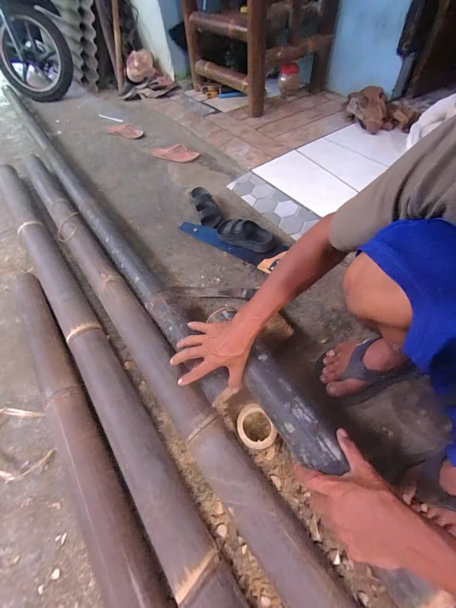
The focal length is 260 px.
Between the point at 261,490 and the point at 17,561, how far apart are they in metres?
0.44

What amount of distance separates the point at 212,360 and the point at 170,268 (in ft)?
1.36

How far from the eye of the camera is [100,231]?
0.81 metres

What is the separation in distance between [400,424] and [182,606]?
0.47 metres

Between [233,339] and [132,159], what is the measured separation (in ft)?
3.48

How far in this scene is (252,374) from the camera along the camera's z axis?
1.667ft

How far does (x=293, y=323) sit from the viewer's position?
67.7 centimetres

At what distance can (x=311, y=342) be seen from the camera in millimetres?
638

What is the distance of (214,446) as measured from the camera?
1.604 feet

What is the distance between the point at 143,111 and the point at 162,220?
3.323 ft

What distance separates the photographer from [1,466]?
0.58 m

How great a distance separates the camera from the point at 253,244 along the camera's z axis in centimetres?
76.9

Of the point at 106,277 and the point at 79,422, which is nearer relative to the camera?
the point at 79,422

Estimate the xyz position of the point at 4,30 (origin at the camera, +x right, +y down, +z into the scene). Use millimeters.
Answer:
(-1226, -1511, 1293)

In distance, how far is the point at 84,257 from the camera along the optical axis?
0.74 m

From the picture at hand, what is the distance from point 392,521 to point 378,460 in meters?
0.20

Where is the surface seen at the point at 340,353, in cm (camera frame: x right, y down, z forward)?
(25.7, 10.6, 58.9)

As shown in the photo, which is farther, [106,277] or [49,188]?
[49,188]

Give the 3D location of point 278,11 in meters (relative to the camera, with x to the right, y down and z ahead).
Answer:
(0.243, -1.409, 1.063)

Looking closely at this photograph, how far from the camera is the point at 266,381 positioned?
493 millimetres

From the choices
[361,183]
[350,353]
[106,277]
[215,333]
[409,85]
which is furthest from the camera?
[409,85]

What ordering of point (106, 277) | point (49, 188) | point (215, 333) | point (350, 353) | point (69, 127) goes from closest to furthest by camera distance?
point (215, 333)
point (350, 353)
point (106, 277)
point (49, 188)
point (69, 127)

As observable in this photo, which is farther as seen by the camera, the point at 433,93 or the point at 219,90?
the point at 219,90
